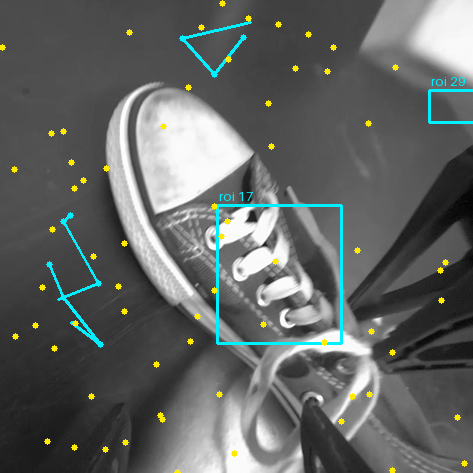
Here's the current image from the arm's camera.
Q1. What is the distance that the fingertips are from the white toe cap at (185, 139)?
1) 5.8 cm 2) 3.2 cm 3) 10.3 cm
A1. 3)

